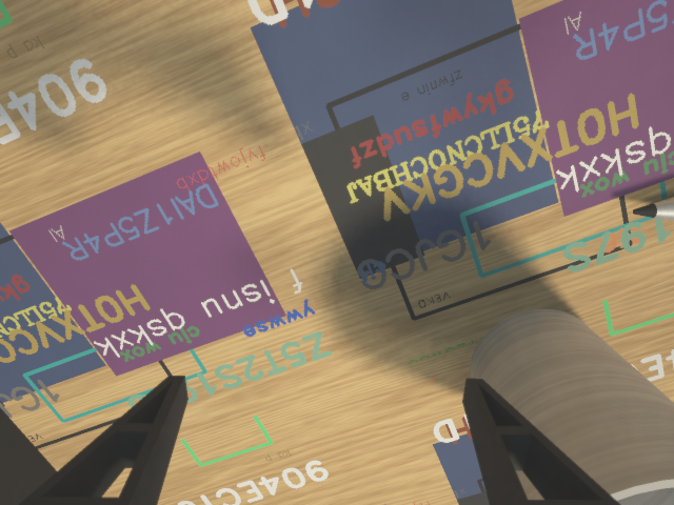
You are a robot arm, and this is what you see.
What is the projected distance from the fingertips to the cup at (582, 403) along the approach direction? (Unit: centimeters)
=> Roughly 2.6 centimeters.
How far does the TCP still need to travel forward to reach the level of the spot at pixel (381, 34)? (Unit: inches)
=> 3.6 inches.
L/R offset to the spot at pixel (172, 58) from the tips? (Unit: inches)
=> 2.0 inches to the left, approximately.
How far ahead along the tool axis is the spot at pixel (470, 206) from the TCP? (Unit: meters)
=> About 0.089 meters, forward only.
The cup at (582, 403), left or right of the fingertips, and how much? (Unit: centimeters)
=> Should be 7.8 centimeters to the right.
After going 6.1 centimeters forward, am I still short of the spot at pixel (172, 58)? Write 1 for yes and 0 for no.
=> 1
